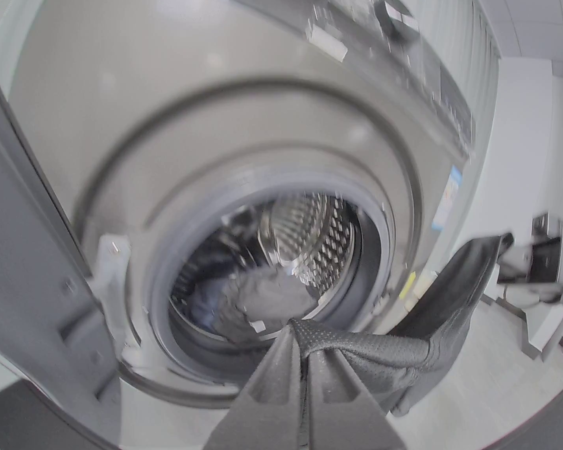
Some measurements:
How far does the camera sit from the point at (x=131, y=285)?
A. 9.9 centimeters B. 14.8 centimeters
B
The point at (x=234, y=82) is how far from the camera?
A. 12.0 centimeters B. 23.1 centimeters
A
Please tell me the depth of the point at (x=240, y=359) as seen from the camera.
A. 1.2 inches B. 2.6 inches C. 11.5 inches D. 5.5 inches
C
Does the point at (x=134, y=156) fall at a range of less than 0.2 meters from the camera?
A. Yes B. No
A
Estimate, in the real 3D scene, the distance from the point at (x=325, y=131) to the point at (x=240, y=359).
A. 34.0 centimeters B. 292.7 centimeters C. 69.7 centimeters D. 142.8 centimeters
A
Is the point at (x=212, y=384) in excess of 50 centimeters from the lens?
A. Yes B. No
B
